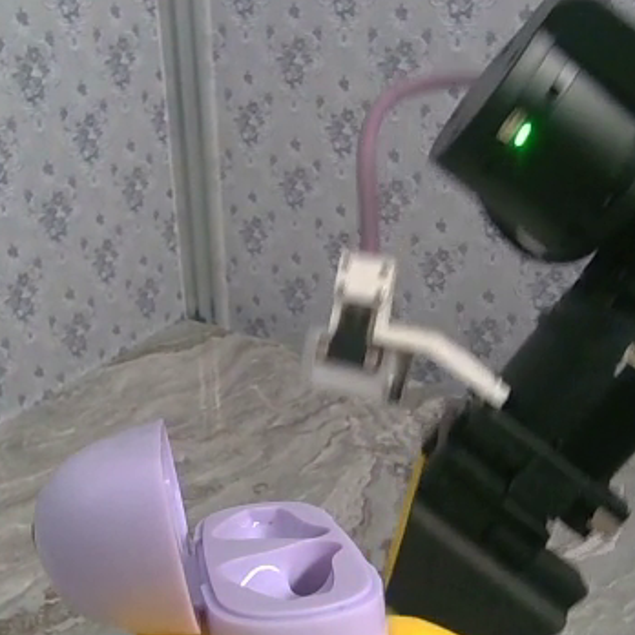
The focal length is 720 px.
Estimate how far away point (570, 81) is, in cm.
21.7
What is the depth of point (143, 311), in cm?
85.6
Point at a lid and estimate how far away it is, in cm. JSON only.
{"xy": [110, 528], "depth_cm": 7.4}
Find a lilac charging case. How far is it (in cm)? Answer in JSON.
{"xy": [269, 577], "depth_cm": 8.6}
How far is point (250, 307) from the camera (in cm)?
91.6
